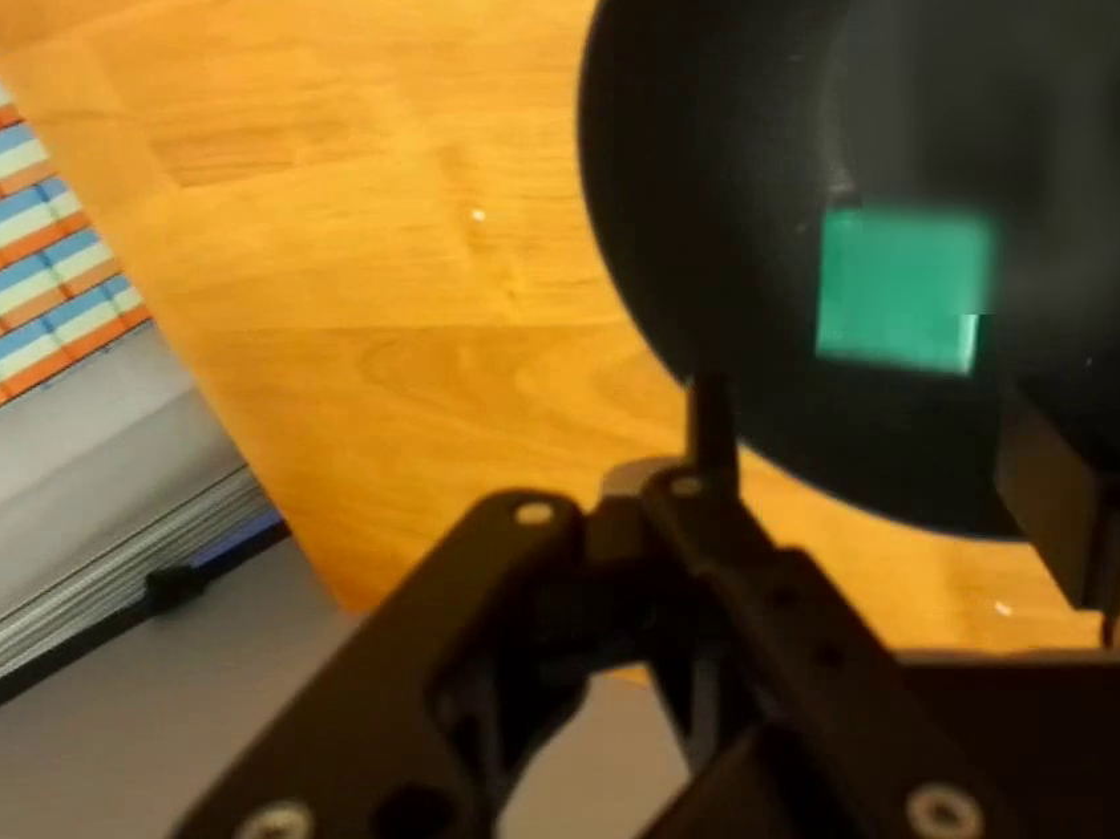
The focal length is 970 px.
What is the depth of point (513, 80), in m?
0.330
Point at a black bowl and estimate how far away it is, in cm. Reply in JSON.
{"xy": [1074, 53], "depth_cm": 23.6}
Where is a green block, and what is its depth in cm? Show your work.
Position in the image: (908, 256)
Edge pixels: (820, 280), (990, 295)
Size in pixels = √((990 − 820)² + (295 − 280)²) = 171 px
Actual size ≈ 5.0 cm
Depth = focal length × actual size / size in pixels = 970 × 5.0 / 171 = 28.4 cm
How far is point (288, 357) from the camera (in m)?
0.503
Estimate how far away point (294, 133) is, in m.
0.398
